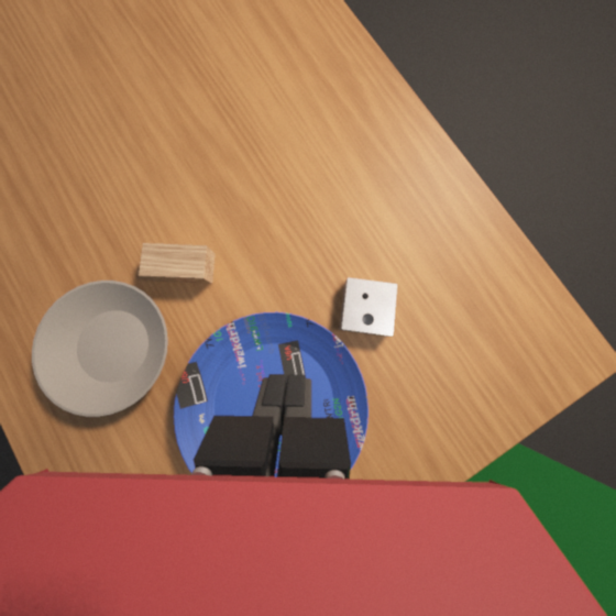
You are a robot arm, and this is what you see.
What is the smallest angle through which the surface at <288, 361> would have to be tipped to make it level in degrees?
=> 0
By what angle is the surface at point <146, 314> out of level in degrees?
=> 32
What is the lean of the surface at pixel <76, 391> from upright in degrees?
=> 55
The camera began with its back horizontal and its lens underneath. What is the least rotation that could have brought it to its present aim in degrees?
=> 7
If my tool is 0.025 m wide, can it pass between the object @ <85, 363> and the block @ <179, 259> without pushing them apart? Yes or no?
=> no
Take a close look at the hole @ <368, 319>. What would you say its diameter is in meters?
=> 0.016
